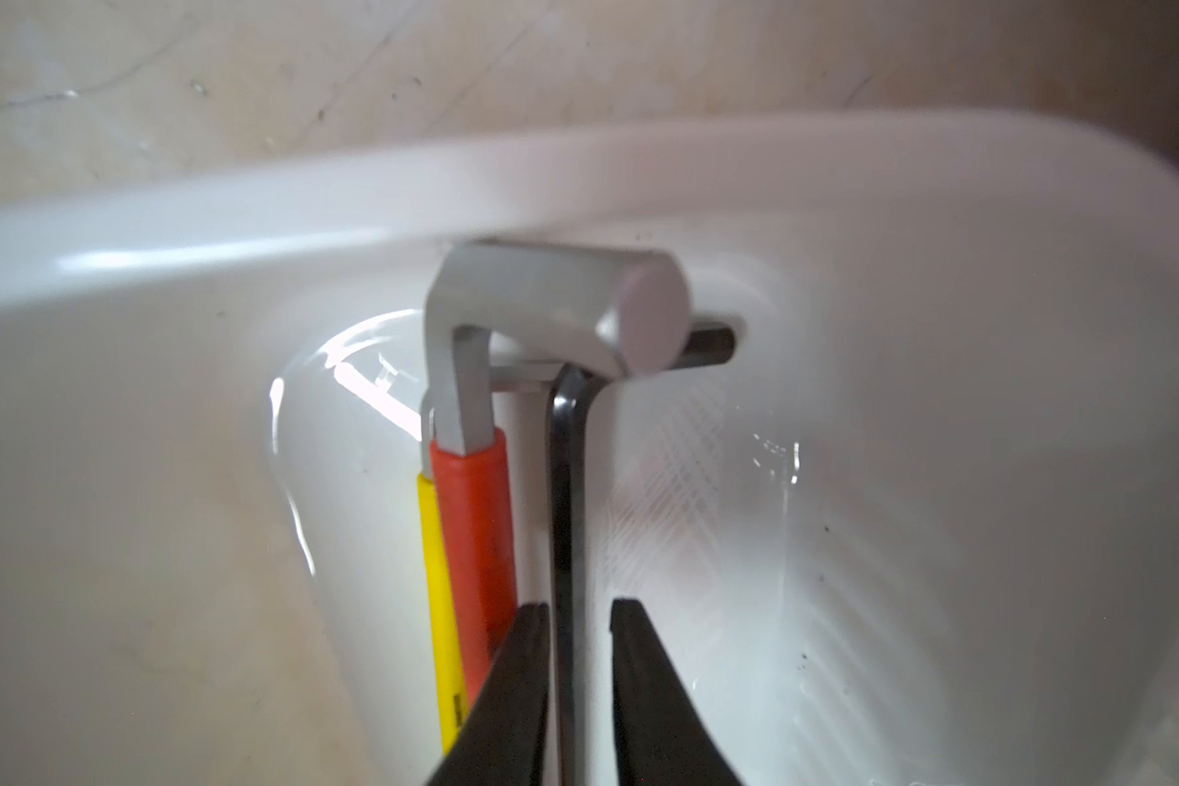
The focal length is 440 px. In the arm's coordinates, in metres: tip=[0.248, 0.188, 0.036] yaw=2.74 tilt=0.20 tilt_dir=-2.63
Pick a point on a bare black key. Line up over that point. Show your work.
Bare black key: pixel (568, 491)
Going straight down, the gripper lands at: (564, 583)
Gap right in the picture ~ 0.001 m
Gap up in the picture ~ 0.022 m
Picture right, in the arm's axes = (cos(yaw), sin(yaw)) = (cos(2.74), sin(2.74)) = (-0.920, 0.391)
Picture up, in the arm's axes = (-sin(yaw), cos(yaw)) = (-0.391, -0.920)
Move = gap right * picture right + gap up * picture up = 0.001 * (-0.920, 0.391) + 0.022 * (-0.391, -0.920) = (-0.010, -0.020) m
Goal = tip + move = (0.248, 0.188) + (-0.010, -0.020) = (0.238, 0.168) m
Length of the move = sqrt((-0.010)**2 + (-0.020)**2) = 0.022 m
Lined up before the move (within 0.02 m)? 0.022 >= 0.02, so no
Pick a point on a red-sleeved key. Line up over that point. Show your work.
Red-sleeved key: pixel (475, 516)
Going straight down, the gripper lands at: (564, 583)
Gap right in the picture ~ -0.019 m
Gap up in the picture ~ 0.033 m
Picture right, in the arm's axes = (cos(yaw), sin(yaw)) = (cos(2.74), sin(2.74)) = (-0.920, 0.391)
Picture up, in the arm's axes = (-sin(yaw), cos(yaw)) = (-0.391, -0.920)
Move = gap right * picture right + gap up * picture up = -0.019 * (-0.920, 0.391) + 0.033 * (-0.391, -0.920) = (0.005, -0.038) m
Goal = tip + move = (0.248, 0.188) + (0.005, -0.038) = (0.253, 0.150) m
Length of the move = sqrt(0.005**2 + (-0.038)**2) = 0.038 m
Lined up before the move (within 0.02 m)? 0.038 >= 0.02, so no
